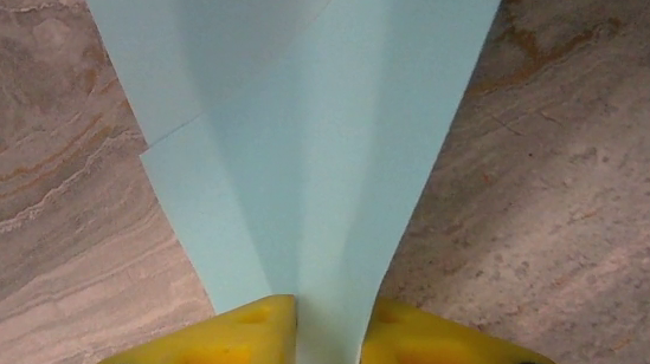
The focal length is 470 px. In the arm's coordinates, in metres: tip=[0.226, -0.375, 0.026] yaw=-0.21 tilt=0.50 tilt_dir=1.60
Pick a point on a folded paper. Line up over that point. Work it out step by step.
Folded paper: at (308, 75)
Going straight down, the gripper lands at: (322, 315)
Error right in the picture ≈ -0.003 m
Error up in the picture ≈ 0.051 m
Picture right, in the arm's axes = (cos(yaw), sin(yaw)) = (cos(-0.21), sin(-0.21)) = (0.978, -0.208)
Picture up, in the arm's axes = (-sin(yaw), cos(yaw)) = (0.208, 0.978)
Move = error right * picture right + error up * picture up = -0.003 * (0.978, -0.208) + 0.051 * (0.208, 0.978) = (0.008, 0.051) m
Goal = tip + move = (0.226, -0.375) + (0.008, 0.051) = (0.234, -0.324) m
Distance to move = sqrt(0.008^2 + 0.051^2) = 0.052 m
Already lined up (within 0.02 m)? 0.052 >= 0.02, so no
